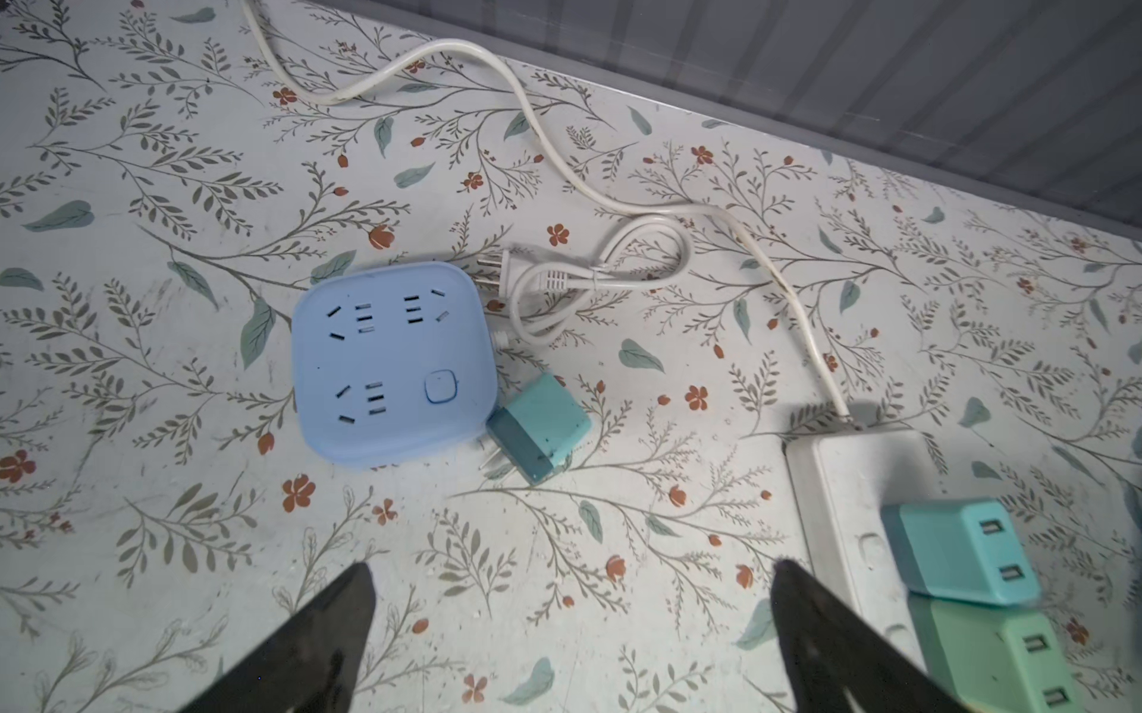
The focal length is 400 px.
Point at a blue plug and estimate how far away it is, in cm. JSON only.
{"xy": [961, 550], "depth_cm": 18.7}
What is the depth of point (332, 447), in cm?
19.2
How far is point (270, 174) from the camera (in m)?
0.263
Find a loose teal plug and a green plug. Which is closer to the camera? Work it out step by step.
Loose teal plug: at (537, 425), depth ≈ 21.4 cm
Green plug: at (995, 654), depth ≈ 17.6 cm
Depths: 17.6 < 21.4
Answer: green plug
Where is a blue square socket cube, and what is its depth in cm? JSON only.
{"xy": [390, 364], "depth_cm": 20.8}
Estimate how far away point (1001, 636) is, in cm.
17.4
